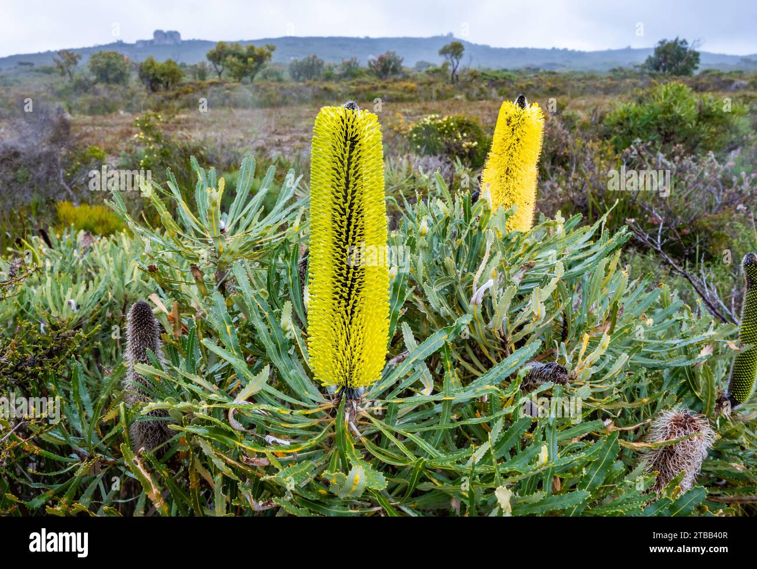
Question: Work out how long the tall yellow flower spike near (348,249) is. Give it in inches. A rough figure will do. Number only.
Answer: 10

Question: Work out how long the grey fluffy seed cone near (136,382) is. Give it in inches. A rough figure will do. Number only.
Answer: 6

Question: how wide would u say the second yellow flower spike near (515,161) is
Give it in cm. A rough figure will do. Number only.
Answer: 7

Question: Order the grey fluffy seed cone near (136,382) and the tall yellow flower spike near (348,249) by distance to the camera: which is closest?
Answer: tall yellow flower spike

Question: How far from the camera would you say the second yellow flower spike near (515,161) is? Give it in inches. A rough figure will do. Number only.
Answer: 33

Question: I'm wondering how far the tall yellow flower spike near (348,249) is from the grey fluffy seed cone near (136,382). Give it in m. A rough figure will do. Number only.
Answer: 0.29

